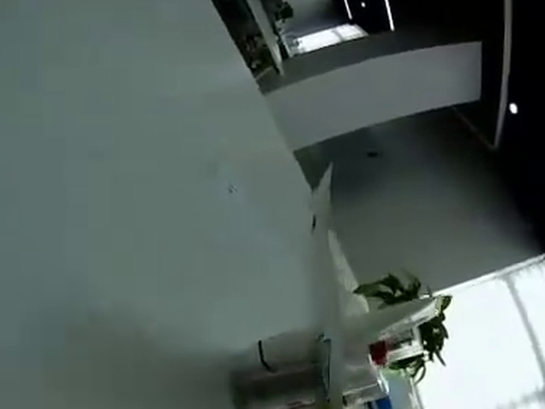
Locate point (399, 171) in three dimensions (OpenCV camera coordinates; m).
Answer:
(1.259, -0.374, 2.907)

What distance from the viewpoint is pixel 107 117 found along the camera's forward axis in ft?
0.675

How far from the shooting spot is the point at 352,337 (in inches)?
7.90

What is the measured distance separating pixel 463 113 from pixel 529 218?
1475 millimetres

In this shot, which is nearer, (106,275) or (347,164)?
(106,275)

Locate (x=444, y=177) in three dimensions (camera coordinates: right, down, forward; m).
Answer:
(1.668, -0.341, 2.697)

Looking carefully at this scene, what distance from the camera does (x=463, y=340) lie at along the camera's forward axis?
184.7 cm

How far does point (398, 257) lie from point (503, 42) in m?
2.162

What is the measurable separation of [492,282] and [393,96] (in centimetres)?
181.7

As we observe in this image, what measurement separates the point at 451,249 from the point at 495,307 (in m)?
0.633

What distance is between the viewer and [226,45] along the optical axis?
66.1cm

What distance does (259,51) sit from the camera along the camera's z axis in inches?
144.30

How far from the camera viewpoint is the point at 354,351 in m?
0.199

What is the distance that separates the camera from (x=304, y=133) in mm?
2689

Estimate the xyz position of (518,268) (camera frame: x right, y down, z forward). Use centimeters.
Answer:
(207.1, 44.3, 194.9)

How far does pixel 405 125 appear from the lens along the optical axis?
10.677 ft

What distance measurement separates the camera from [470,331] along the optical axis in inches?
73.21

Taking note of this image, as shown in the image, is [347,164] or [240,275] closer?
[240,275]

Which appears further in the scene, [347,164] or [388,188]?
[347,164]

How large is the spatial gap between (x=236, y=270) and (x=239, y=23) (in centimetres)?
386.1

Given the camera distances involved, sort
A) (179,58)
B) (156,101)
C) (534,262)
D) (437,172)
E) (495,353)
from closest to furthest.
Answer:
(156,101) < (179,58) < (495,353) < (534,262) < (437,172)

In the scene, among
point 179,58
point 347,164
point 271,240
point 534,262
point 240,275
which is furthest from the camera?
point 347,164

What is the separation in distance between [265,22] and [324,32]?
11.984 feet
